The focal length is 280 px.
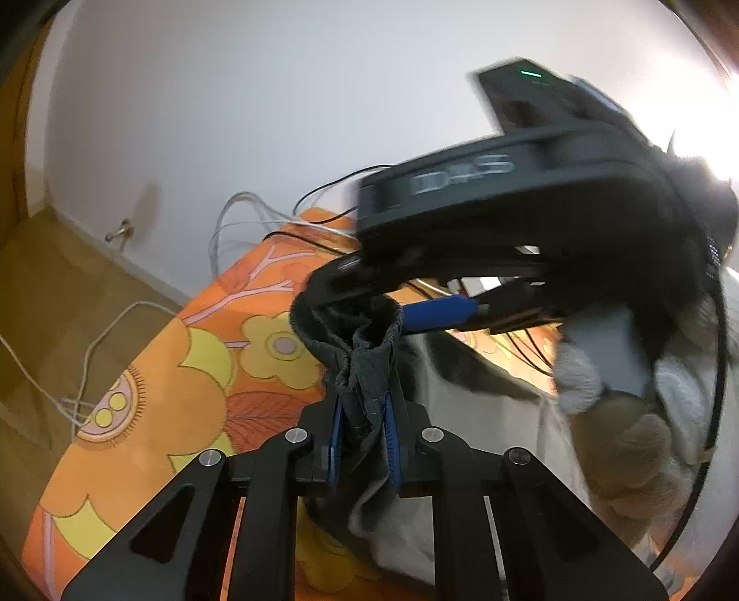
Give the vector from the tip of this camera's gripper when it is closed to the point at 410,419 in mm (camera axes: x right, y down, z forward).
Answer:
(16, 2, -47)

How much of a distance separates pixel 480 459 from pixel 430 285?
25.4 centimetres

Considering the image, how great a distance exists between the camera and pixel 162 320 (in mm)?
516

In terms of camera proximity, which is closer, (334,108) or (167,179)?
(334,108)

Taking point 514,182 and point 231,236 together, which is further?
point 231,236

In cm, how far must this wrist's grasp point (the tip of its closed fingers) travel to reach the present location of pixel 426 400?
5.2

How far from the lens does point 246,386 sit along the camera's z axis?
14.6 cm

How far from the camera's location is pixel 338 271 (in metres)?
0.103

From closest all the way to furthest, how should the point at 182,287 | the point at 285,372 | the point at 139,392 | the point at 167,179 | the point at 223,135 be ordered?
the point at 139,392 → the point at 285,372 → the point at 223,135 → the point at 167,179 → the point at 182,287

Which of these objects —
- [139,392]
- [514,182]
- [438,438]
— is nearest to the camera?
[514,182]

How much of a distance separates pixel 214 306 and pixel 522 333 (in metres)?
0.319

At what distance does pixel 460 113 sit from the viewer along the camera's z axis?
274 millimetres

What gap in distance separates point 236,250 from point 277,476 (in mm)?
474

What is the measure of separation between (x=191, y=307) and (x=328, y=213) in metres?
0.254

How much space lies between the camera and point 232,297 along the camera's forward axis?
0.194m

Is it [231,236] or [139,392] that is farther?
[231,236]

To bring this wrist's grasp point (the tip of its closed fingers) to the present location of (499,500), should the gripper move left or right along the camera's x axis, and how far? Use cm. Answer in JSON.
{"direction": "right", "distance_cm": 3.6}

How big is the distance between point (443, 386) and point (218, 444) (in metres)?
0.140

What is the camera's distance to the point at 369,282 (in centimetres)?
9.8

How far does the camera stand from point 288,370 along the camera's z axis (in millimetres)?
166

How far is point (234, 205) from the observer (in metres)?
0.413

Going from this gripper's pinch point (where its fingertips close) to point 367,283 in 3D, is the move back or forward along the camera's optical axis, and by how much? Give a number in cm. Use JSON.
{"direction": "back", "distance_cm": 3.2}

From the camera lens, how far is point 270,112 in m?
0.316

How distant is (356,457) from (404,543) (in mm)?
53

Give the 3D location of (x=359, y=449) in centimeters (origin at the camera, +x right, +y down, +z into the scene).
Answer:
(-0.1, 5.7, 9.9)

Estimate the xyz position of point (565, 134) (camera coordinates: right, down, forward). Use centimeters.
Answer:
(4.3, -3.6, 4.0)

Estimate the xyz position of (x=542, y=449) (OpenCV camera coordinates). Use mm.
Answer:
(139, 112, 163)
